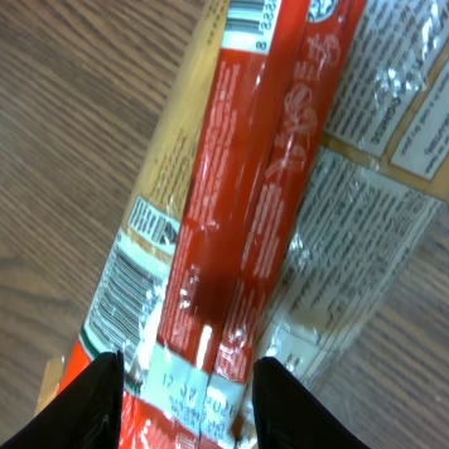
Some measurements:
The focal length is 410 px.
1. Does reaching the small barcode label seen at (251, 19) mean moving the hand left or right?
right
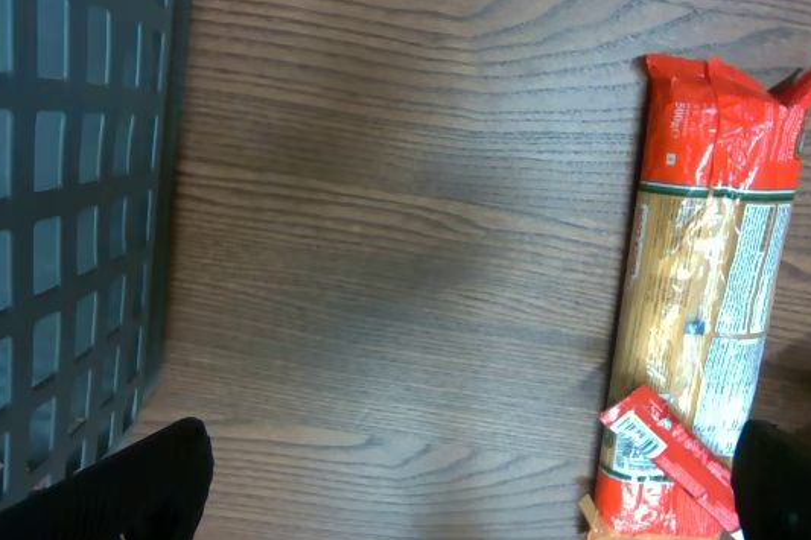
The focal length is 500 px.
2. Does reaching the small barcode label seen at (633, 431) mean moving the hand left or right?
right
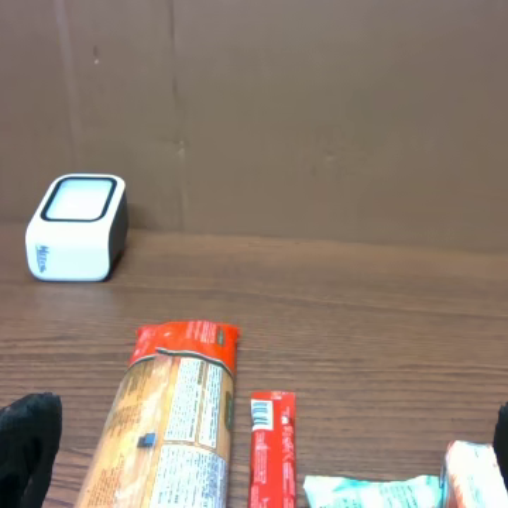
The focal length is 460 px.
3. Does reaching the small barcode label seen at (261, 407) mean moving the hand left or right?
left
